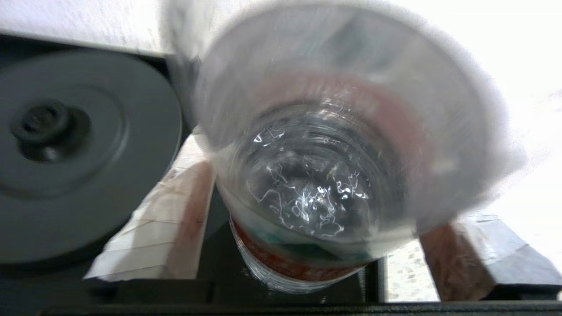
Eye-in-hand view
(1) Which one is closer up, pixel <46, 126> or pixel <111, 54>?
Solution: Pixel <46, 126>.
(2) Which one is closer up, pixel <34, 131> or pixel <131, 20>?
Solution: Pixel <34, 131>.
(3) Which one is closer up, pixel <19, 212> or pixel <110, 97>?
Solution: Pixel <19, 212>.
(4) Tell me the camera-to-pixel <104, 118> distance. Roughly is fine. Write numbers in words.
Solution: Seventeen centimetres.
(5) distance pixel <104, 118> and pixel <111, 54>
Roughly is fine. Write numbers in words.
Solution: Six centimetres.
